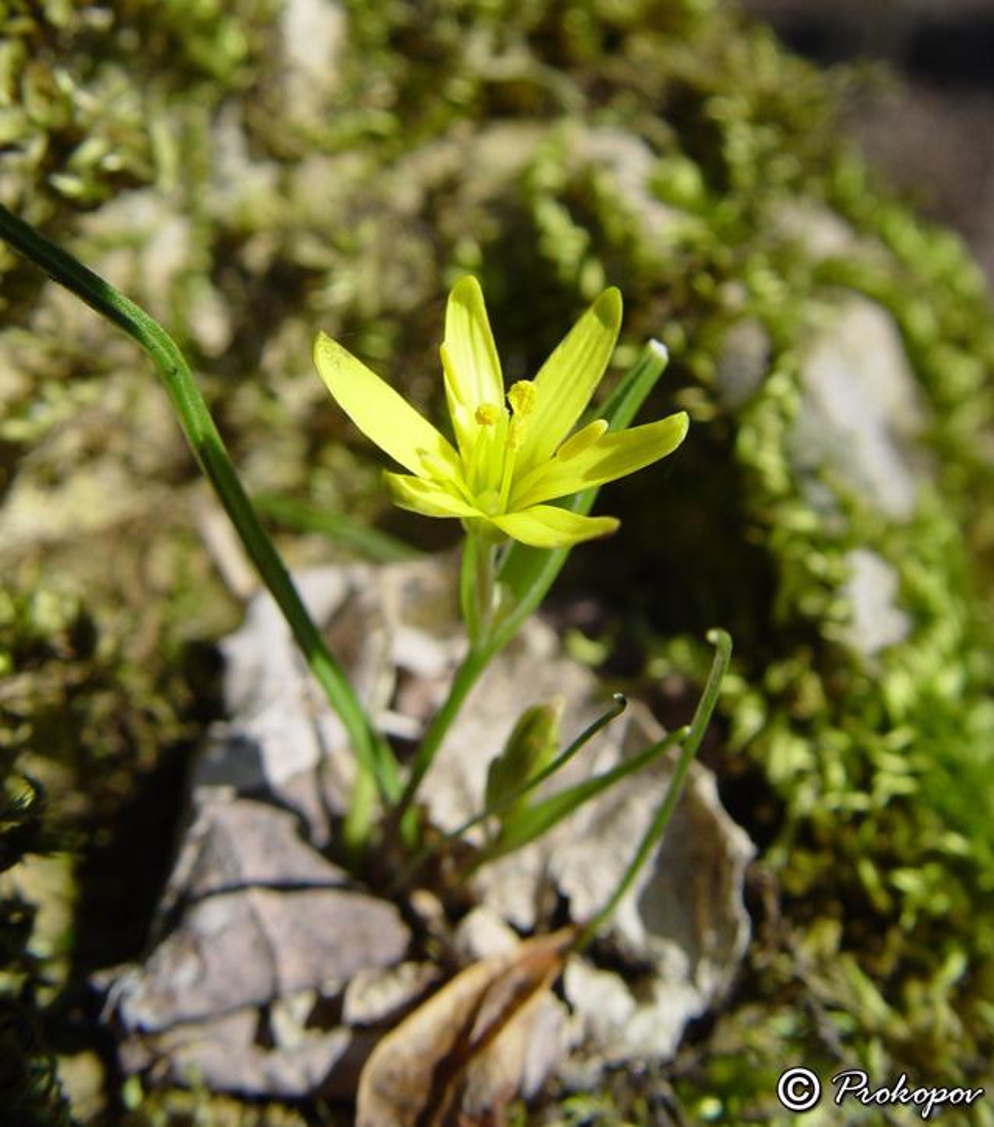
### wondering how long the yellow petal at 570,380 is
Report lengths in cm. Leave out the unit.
1.4

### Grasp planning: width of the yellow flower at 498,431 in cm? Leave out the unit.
2.4

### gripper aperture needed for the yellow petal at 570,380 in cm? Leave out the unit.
0.4

